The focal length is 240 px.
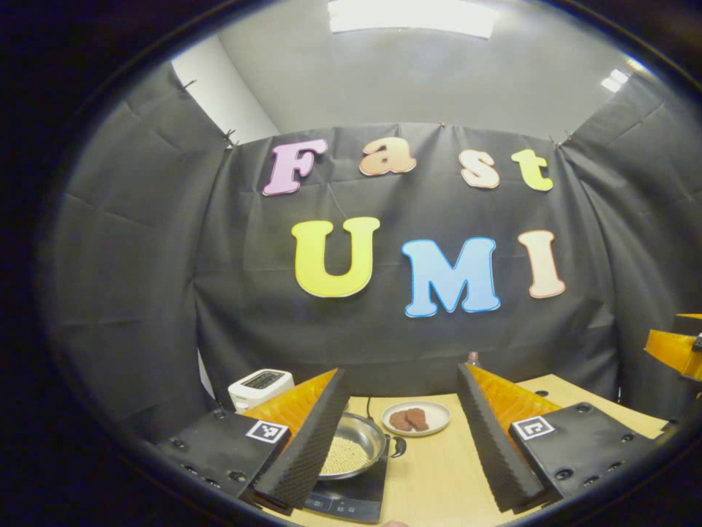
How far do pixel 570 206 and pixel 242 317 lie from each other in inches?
60.99

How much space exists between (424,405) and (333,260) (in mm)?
690

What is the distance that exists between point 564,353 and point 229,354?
1.437 metres

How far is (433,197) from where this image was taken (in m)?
0.888

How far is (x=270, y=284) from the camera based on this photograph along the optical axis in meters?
0.912

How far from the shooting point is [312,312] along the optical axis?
0.866 m

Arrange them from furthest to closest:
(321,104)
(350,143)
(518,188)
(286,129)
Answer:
(286,129) → (321,104) → (350,143) → (518,188)

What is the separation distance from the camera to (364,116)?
207.3 centimetres

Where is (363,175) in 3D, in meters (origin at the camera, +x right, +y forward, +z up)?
(0.040, 0.978, 0.446)

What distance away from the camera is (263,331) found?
2.870 ft

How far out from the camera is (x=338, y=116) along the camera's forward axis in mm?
2108

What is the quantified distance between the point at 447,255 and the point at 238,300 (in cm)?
88.3

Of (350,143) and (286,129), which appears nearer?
(350,143)

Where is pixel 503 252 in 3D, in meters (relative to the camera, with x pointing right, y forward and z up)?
(0.596, 0.779, 0.055)

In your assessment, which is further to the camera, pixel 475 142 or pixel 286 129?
pixel 286 129

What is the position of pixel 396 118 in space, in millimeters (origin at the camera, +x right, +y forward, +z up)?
(399, 2044, 1778)

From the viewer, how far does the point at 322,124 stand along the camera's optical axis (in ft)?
7.330

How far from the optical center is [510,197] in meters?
0.816

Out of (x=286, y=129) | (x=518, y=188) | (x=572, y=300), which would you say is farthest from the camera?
(x=286, y=129)

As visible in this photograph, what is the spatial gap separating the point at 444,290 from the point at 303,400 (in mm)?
788

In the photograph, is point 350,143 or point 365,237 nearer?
point 365,237

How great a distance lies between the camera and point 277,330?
869 mm

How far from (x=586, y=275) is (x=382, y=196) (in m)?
0.965
